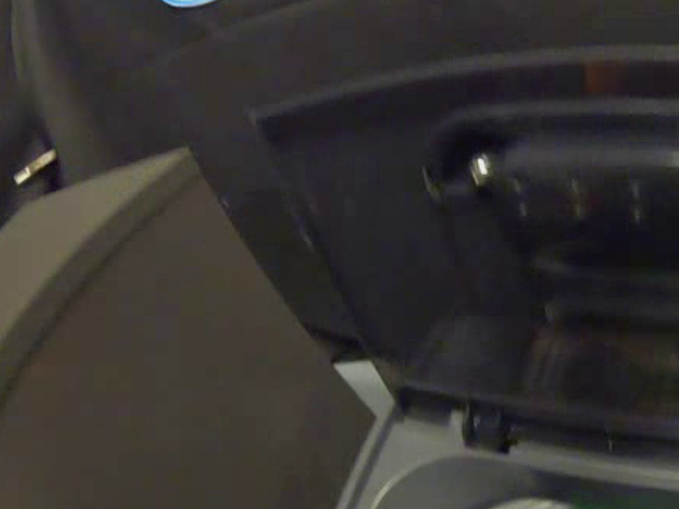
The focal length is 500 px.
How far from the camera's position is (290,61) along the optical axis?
2.438 ft

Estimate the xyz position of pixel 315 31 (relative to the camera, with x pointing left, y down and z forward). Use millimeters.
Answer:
(80, -372, 692)

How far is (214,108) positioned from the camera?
872 mm

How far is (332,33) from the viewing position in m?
0.682

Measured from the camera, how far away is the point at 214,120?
2.928 feet

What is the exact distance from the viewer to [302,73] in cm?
74.9

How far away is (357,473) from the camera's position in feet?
1.026

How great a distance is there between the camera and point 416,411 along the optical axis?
346 mm

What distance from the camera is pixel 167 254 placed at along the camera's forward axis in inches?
10.55

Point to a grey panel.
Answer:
(114, 428)
